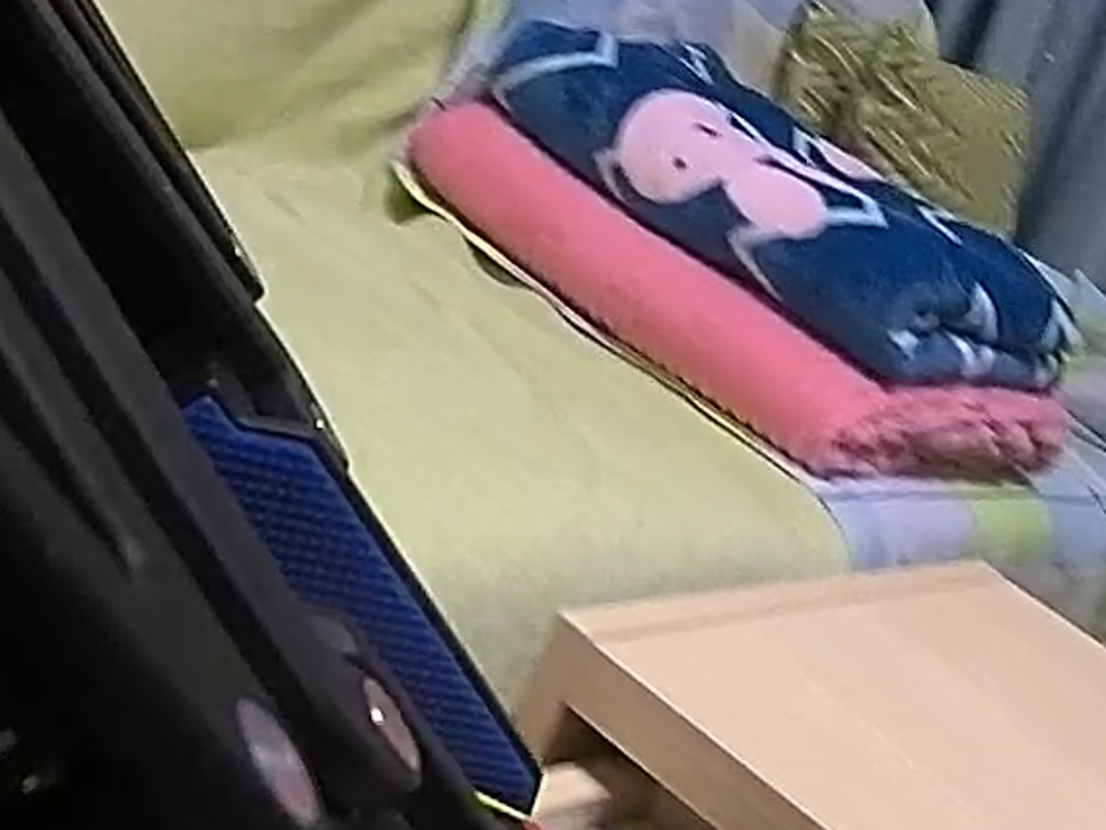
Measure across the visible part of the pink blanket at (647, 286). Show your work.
True span: about 58.2 cm
Edges: (413, 166), (1012, 475)
Span in pixels = sqrt((1012 - 413)^2 + (475 - 166)^2) = 674 px
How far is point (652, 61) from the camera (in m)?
1.151
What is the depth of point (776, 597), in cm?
54.8
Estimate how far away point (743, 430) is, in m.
1.047
